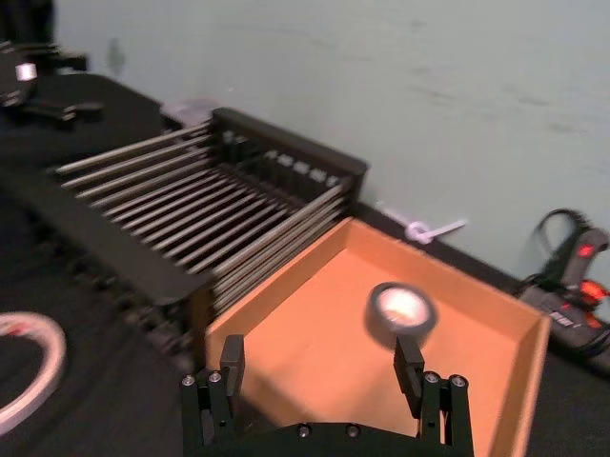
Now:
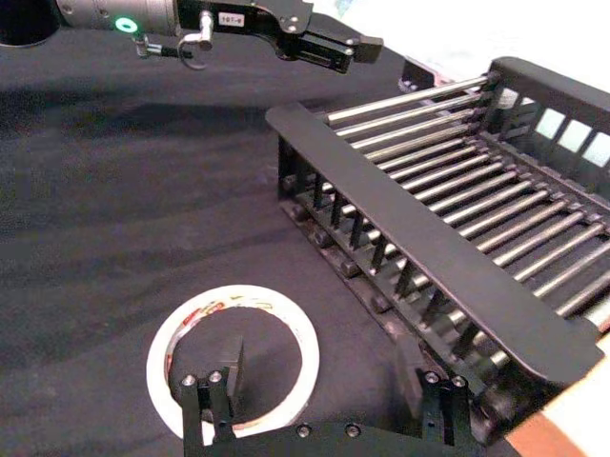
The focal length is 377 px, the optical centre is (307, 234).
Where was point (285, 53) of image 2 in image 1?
[15, 120]
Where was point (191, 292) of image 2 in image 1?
out of view
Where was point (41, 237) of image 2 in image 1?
out of view
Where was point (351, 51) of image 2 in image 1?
[70, 116]
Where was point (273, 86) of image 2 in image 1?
[38, 145]
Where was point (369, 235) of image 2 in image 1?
hidden
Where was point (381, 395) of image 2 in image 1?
[120, 366]
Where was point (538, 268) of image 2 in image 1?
[248, 253]
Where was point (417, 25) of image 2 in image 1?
[177, 82]
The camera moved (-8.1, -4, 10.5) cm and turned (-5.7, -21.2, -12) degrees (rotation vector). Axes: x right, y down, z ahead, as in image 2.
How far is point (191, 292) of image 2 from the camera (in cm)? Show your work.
Match in image 1: out of view, so can't triangulate
Depth ≈ 24.4 cm
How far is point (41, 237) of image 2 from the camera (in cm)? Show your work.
Match in image 1: out of view, so can't triangulate
Depth ≈ 27.2 cm
